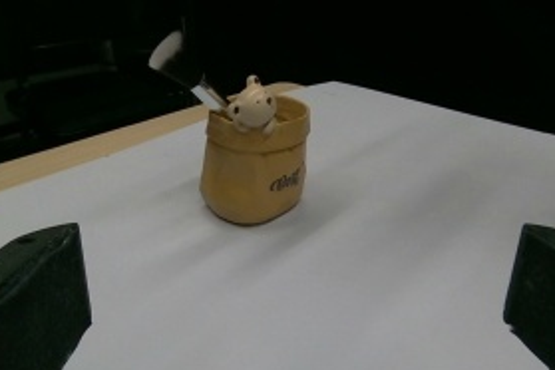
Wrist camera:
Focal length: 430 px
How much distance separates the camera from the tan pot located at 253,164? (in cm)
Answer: 29.8 centimeters.
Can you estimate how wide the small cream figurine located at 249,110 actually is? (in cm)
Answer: 2.9 centimeters.
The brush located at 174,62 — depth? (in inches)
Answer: 10.6 inches.
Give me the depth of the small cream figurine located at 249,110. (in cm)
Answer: 27.0 centimeters.
